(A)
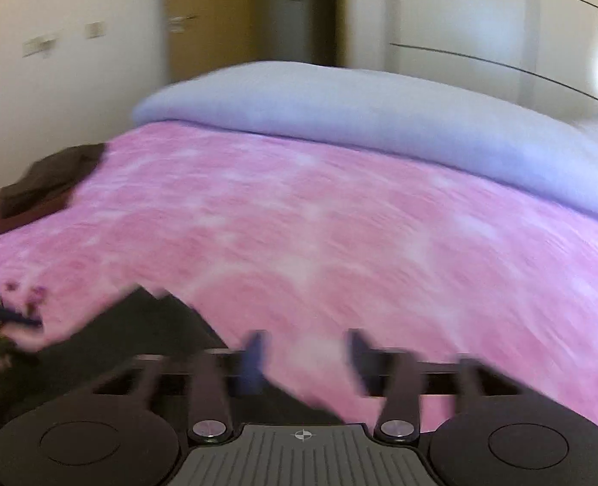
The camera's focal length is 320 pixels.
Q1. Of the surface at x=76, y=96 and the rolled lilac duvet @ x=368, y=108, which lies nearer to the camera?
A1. The rolled lilac duvet @ x=368, y=108, I think.

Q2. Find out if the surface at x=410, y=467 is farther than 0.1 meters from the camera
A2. No

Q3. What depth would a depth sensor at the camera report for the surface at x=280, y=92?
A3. The depth is 0.649 meters.

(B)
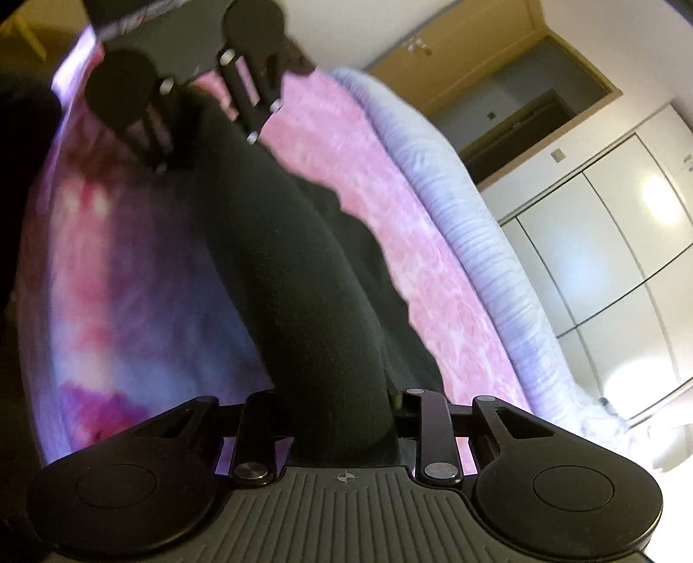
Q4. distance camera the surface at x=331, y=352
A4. Approximately 0.084 meters.

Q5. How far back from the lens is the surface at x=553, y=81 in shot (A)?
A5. It's 1.331 meters away.

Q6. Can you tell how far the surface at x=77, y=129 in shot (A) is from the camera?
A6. It's roughly 1.323 meters from the lens.

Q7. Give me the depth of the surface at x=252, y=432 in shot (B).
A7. 0.071 meters, roughly.

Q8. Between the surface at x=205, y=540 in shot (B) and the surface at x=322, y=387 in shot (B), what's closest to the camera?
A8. It's the surface at x=205, y=540 in shot (B).

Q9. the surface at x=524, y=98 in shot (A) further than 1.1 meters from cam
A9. Yes

